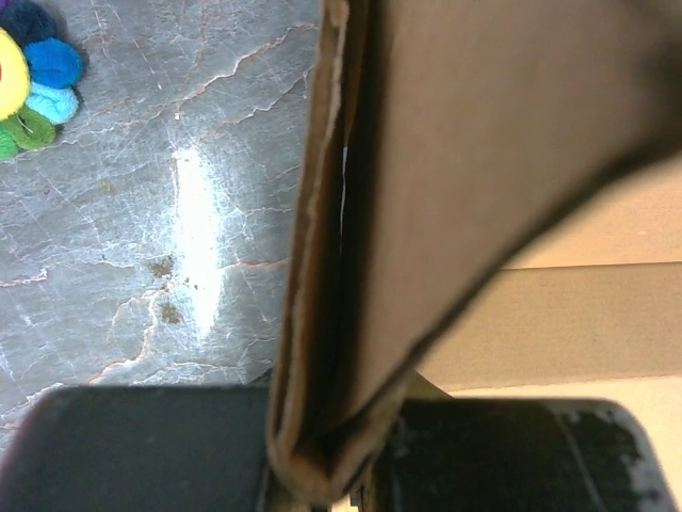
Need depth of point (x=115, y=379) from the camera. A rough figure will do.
Point (x=115, y=379) appears at a camera distance of 22 centimeters.

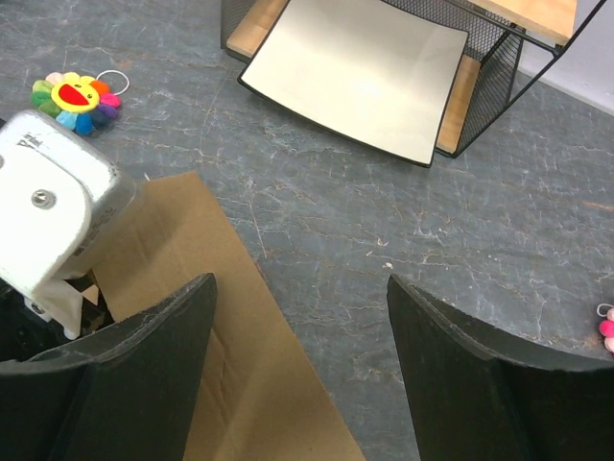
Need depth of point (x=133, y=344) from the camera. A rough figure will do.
Point (x=133, y=344) appears at a camera distance of 8 centimeters.

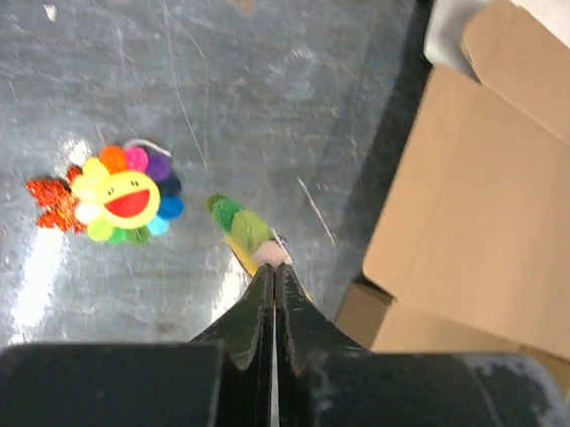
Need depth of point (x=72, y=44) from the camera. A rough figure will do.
Point (x=72, y=44) appears at a camera distance of 26 centimeters.

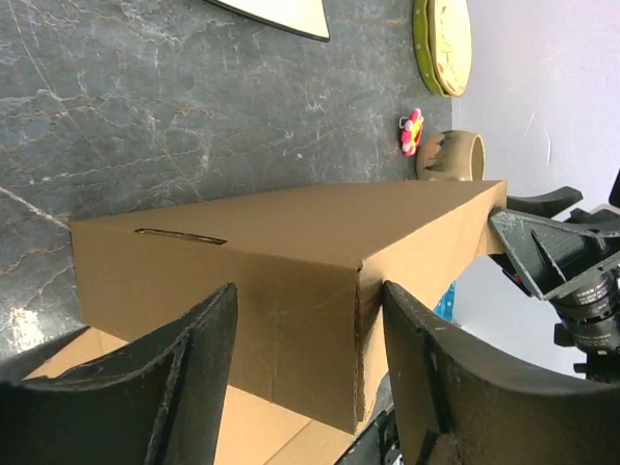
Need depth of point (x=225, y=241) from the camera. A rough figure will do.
Point (x=225, y=241) appears at a camera distance of 16 centimeters.

